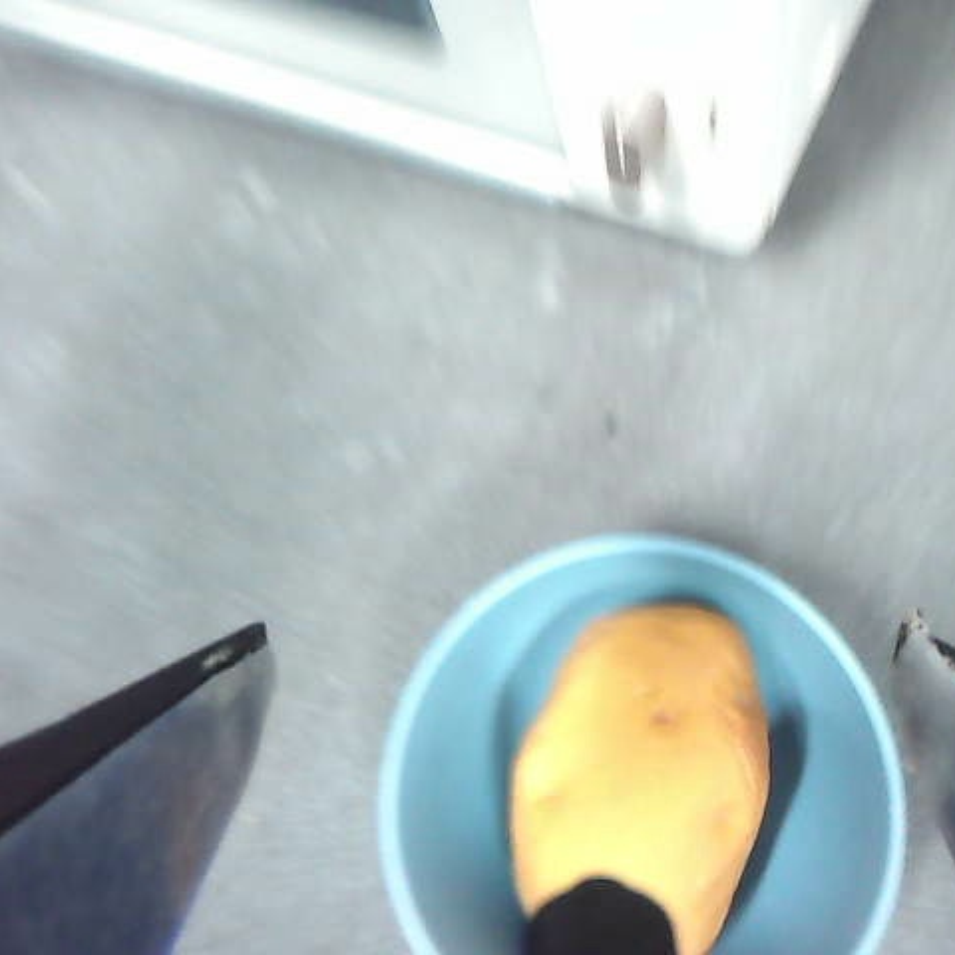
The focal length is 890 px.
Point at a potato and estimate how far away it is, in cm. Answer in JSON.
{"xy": [641, 761], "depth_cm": 20.9}
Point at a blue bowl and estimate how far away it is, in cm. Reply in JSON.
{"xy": [822, 874], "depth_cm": 22.5}
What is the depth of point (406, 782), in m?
0.221
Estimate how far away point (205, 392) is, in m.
0.323
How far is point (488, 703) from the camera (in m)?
0.249
